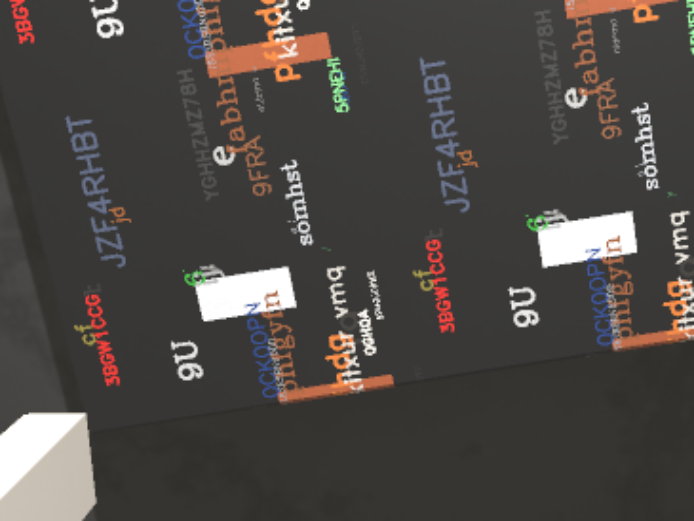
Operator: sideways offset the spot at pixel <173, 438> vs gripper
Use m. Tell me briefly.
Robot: About 0.072 m left.
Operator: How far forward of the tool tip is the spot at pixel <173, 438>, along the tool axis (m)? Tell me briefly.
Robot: Something like 0.101 m.
